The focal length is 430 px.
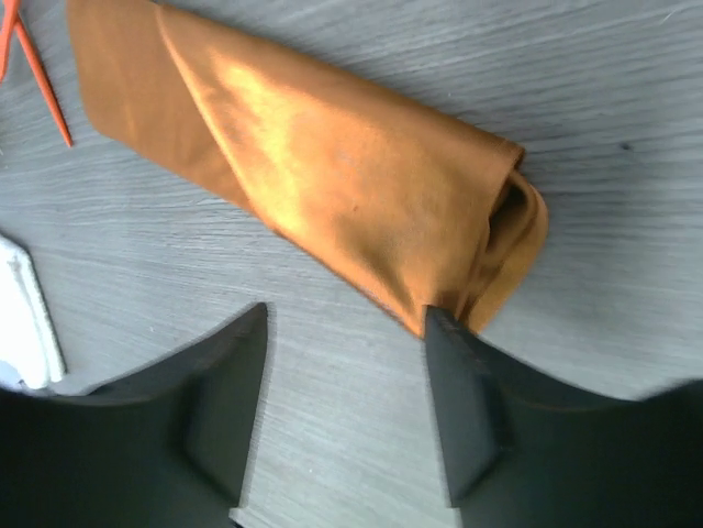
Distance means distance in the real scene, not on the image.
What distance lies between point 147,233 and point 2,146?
26.1 centimetres

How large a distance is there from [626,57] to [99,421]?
0.477 feet

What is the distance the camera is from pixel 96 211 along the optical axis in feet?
1.142

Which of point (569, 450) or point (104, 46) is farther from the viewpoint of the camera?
point (104, 46)

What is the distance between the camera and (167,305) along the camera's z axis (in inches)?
12.68

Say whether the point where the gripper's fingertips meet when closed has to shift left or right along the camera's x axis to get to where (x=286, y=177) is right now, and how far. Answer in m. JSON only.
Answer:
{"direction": "left", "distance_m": 0.025}

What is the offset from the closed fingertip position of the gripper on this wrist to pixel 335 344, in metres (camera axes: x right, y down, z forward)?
(-0.006, 0.024, 0.074)

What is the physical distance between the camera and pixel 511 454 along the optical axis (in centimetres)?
6.6

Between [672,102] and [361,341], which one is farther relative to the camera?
[361,341]

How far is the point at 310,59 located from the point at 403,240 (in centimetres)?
8.0

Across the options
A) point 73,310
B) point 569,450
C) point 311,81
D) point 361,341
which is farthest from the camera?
point 73,310

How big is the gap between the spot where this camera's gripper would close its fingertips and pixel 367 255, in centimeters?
2.8

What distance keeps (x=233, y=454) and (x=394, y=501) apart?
163mm

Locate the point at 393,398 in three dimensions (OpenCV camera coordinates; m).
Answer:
(0.020, 0.066, 0.210)

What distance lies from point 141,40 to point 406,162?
0.530 ft

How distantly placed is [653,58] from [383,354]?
14.9 centimetres

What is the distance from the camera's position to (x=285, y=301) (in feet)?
0.780

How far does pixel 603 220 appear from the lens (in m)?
0.132

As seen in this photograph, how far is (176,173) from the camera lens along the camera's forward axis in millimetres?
240

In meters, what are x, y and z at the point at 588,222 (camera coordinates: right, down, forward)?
(0.074, -0.013, 0.135)

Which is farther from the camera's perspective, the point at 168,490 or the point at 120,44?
the point at 120,44

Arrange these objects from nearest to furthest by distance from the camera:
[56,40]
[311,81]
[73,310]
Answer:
[311,81] < [56,40] < [73,310]

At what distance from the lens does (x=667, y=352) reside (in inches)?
5.22

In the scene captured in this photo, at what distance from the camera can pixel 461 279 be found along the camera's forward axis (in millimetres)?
140

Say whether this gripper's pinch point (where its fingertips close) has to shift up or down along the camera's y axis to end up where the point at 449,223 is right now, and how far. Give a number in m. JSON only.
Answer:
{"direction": "up", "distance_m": 0.030}

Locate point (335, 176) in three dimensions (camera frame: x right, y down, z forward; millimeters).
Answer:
(-7, -33, 163)

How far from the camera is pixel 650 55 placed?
114mm
